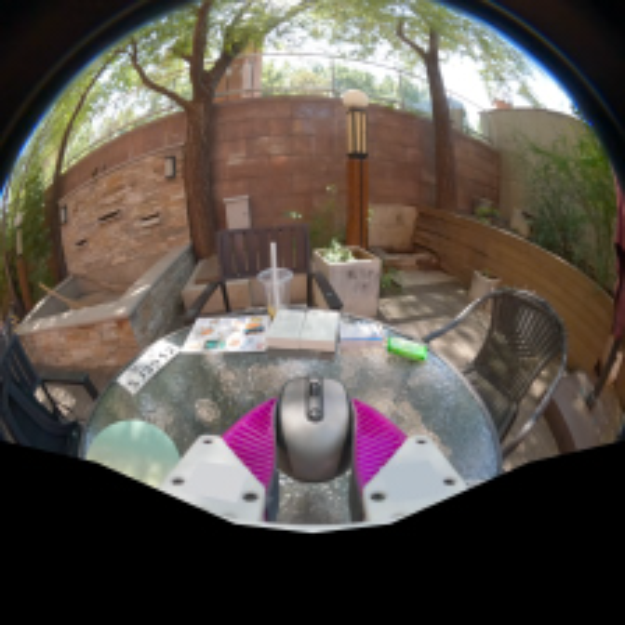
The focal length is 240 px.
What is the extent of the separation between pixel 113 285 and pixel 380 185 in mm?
4356

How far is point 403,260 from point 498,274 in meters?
1.30

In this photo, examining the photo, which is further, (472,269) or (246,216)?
(246,216)

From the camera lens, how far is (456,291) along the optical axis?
2.55 metres

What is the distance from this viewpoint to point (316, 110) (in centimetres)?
251.5

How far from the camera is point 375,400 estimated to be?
15.62 inches

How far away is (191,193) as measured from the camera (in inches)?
98.17

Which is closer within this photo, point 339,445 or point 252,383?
point 339,445

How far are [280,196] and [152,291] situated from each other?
7.074 ft

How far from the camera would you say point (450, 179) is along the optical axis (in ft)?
8.75

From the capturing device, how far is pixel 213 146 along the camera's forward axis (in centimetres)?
248.8

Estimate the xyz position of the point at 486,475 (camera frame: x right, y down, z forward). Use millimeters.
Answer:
(264, 249, 224)

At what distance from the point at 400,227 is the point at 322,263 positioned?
2.23 metres

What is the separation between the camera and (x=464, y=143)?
2957 millimetres

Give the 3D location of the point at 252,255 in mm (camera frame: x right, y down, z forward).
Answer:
(-312, -292, 1217)

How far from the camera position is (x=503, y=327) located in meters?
0.77

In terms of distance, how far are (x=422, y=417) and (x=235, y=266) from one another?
3.663ft

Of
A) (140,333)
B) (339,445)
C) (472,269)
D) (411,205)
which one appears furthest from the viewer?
(411,205)

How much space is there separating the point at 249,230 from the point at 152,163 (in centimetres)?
252.3

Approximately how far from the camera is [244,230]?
3.838 feet

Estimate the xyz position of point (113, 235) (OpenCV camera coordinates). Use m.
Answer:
(-2.860, -1.087, 2.443)

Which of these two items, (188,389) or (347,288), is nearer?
(188,389)

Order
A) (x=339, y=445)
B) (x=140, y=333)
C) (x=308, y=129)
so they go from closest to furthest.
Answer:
(x=339, y=445) < (x=140, y=333) < (x=308, y=129)
